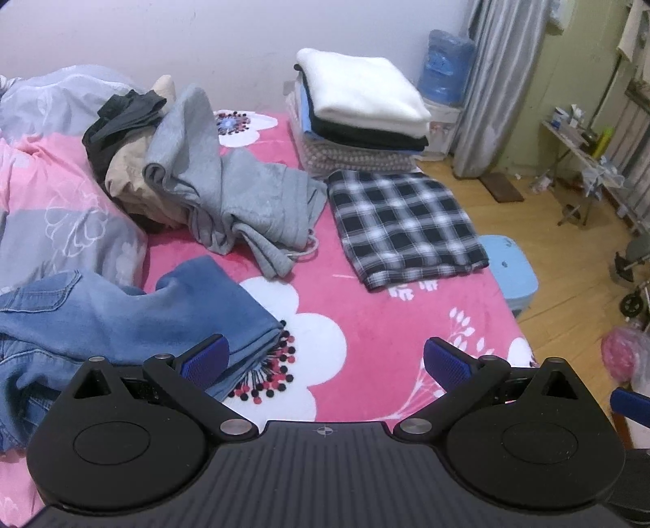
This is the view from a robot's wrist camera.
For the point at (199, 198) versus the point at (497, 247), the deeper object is the point at (497, 247).
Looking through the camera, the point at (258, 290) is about 411 mm away.
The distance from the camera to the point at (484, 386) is 70 mm.
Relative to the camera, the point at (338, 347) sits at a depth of 377 mm.
